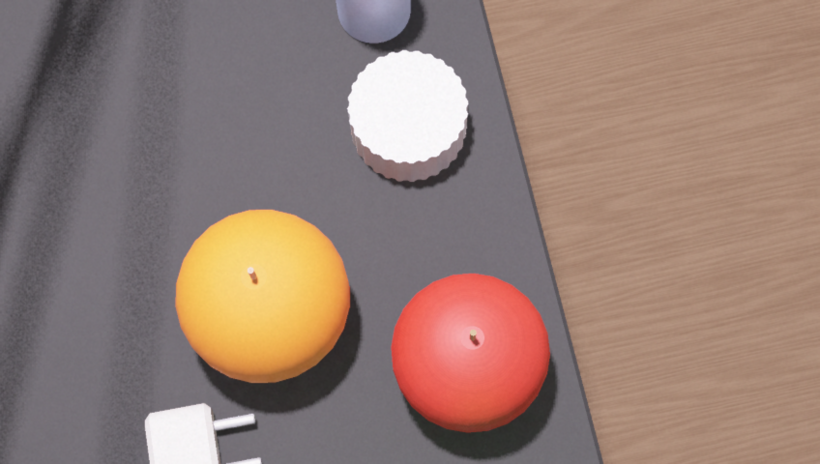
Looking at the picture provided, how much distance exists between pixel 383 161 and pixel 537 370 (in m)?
0.119

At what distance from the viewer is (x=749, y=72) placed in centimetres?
141.1

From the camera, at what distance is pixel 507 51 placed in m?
1.420

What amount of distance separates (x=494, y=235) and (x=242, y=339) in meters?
0.133

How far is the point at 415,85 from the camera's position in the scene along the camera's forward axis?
621mm

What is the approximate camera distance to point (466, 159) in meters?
0.640

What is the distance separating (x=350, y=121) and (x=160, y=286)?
0.368ft

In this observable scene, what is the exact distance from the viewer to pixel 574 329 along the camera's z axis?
4.402ft

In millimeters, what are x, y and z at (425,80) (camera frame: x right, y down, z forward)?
(7, -67, 622)

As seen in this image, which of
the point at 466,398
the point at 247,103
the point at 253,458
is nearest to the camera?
the point at 466,398

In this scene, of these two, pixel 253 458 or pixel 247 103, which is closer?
pixel 253 458

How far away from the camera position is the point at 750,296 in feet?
4.423

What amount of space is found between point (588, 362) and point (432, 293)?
784mm

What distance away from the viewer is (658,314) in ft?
4.411

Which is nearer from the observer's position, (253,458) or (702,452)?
(253,458)

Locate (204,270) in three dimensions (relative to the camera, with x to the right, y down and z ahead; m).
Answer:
(-0.082, 0.015, 0.563)

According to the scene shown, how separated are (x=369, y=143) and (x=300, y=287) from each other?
86 millimetres

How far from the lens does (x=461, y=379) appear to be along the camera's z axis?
21.83 inches

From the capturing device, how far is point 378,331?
0.619 meters

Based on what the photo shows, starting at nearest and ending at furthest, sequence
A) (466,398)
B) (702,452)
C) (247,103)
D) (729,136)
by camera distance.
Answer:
(466,398), (247,103), (702,452), (729,136)

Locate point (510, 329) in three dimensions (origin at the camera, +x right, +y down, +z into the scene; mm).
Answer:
(40, 39, 559)

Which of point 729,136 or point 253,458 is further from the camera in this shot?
point 729,136

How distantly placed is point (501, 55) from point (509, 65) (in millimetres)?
13
